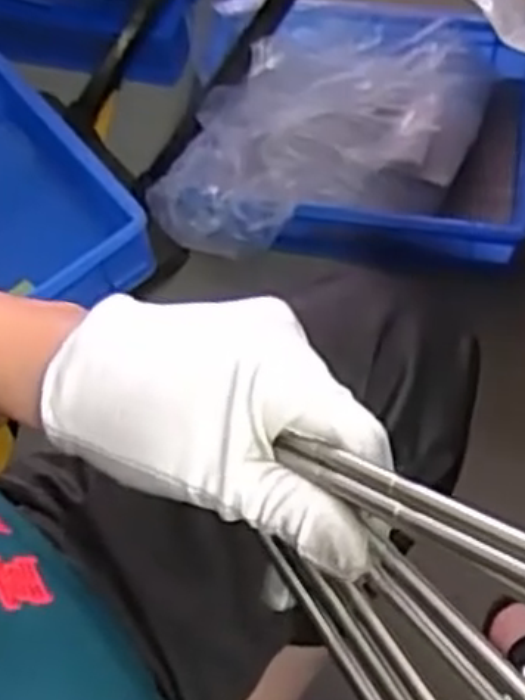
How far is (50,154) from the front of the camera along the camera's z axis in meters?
1.097

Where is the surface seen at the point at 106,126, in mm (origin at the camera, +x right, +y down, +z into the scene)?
(-196, -283, 1303)

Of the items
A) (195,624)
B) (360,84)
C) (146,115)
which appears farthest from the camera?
(146,115)

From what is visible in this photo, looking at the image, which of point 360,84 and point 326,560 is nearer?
point 326,560

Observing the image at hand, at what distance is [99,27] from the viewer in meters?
1.176

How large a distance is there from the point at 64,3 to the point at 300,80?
0.880 feet

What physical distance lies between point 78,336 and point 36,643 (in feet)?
0.288

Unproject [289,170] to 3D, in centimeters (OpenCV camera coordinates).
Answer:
(2.9, -19.0, 108.2)

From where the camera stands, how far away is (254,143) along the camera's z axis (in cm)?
113.9

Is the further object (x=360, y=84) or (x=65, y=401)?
(x=360, y=84)

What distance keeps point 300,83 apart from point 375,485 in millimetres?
912

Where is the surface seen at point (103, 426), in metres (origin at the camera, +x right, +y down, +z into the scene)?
(-0.046, 0.022, 0.305)

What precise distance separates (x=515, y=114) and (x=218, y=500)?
1.071m

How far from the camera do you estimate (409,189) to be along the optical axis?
116.9 cm

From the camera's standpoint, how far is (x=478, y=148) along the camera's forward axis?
118.5cm

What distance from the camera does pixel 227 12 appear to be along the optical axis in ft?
3.715

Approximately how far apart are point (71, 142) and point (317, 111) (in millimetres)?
268

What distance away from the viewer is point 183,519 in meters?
0.549

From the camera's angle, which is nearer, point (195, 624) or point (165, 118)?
point (195, 624)

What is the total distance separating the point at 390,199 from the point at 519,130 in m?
0.217

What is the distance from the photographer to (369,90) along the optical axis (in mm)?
1137

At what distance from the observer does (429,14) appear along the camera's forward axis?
1.201 meters

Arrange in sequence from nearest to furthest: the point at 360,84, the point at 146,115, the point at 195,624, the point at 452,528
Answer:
the point at 452,528 → the point at 195,624 → the point at 360,84 → the point at 146,115
